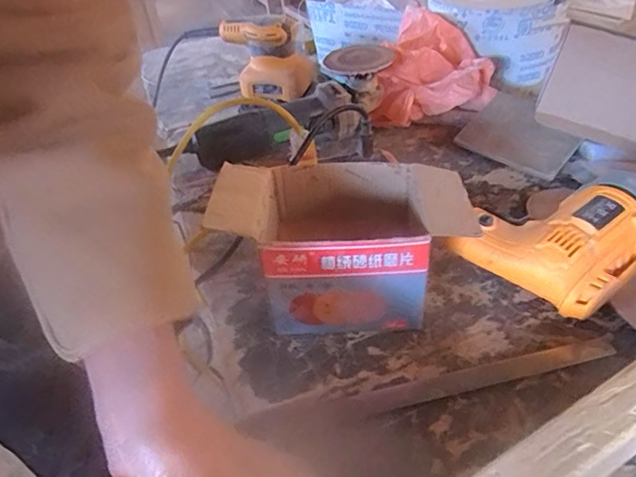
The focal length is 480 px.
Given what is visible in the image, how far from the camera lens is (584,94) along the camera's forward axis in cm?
62.3

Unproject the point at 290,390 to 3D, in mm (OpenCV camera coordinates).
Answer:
(-21, 117, 370)

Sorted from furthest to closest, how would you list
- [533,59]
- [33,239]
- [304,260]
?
[533,59] → [304,260] → [33,239]

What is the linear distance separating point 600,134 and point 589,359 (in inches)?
12.00

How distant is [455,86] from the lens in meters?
0.615

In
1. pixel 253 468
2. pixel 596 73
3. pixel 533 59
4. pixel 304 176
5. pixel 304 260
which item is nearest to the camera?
pixel 253 468

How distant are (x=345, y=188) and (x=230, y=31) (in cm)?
39.8

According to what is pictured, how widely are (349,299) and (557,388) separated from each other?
17.1cm

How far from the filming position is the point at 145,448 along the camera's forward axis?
8.62 inches

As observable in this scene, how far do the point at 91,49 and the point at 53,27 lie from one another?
2.0 centimetres

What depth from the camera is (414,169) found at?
16.77 inches

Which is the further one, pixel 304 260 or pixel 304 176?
pixel 304 176

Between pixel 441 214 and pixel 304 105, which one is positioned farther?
pixel 304 105

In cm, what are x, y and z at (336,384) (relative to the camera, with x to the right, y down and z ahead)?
(1.5, 11.3, 37.1)

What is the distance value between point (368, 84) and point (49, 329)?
19.72 inches

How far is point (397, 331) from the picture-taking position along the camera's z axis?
0.404 m

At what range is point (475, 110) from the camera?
66.2 centimetres

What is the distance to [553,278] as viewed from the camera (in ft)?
1.260

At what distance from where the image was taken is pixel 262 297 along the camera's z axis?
1.494 feet

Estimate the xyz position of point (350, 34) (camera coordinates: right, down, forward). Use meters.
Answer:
(0.056, -0.345, 0.808)

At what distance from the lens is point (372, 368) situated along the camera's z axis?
0.381 metres

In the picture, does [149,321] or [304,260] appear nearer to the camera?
[149,321]

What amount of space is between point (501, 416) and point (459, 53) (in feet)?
1.784
